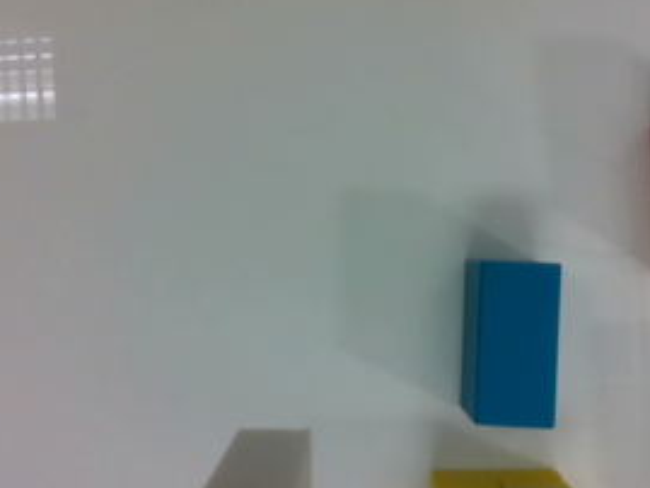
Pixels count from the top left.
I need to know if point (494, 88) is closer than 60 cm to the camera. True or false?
true
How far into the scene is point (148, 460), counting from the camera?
29.8 cm
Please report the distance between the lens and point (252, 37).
29.0 cm
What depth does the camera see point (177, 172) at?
29.3 cm
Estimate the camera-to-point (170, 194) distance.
29.4 cm
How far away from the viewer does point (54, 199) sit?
29.6 cm
